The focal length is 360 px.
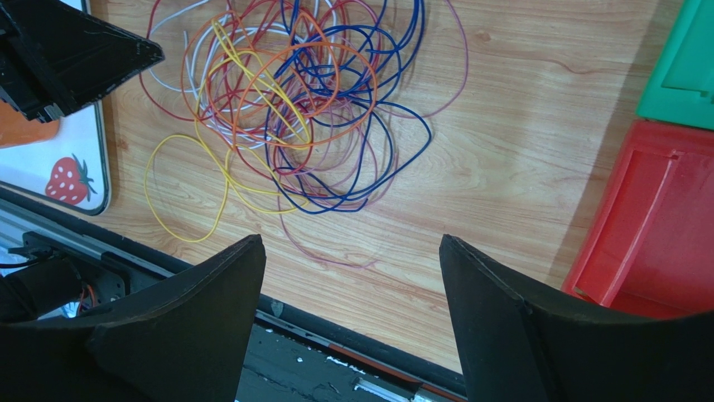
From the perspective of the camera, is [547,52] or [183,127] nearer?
[547,52]

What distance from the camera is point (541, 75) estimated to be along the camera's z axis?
0.226 m

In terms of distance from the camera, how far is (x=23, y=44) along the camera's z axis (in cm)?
19.6

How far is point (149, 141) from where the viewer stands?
0.373 meters

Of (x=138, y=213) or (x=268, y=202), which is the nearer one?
(x=268, y=202)

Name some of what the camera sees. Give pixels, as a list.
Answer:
- cables (301, 108)

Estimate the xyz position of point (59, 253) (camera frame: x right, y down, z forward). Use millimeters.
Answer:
(-387, 71, 470)

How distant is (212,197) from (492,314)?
32.3 centimetres

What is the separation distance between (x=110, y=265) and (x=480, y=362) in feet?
1.615

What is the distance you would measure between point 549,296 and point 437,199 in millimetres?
197

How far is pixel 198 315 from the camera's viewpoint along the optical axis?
0.287ft

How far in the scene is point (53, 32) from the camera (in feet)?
0.687

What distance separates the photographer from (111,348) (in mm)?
56

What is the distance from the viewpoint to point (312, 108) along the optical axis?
0.291 metres

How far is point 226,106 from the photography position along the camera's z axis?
0.324 m

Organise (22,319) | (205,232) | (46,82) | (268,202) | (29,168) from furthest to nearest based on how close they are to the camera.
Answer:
(29,168), (22,319), (205,232), (268,202), (46,82)

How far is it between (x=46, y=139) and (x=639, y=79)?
56.7cm

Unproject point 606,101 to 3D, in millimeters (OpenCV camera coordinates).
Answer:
(155, -60, 217)
